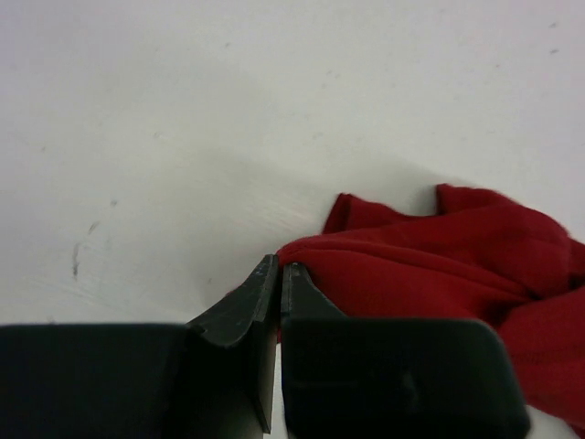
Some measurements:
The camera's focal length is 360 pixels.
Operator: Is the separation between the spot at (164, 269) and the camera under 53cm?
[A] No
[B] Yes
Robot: B
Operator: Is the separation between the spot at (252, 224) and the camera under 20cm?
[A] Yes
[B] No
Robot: B
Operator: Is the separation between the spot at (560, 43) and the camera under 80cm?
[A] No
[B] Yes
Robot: B
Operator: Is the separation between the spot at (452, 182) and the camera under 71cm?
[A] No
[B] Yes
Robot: B
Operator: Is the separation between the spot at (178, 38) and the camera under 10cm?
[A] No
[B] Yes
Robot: A
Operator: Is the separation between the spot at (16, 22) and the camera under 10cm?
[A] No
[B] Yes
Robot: A
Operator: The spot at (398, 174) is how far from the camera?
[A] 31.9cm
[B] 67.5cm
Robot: A
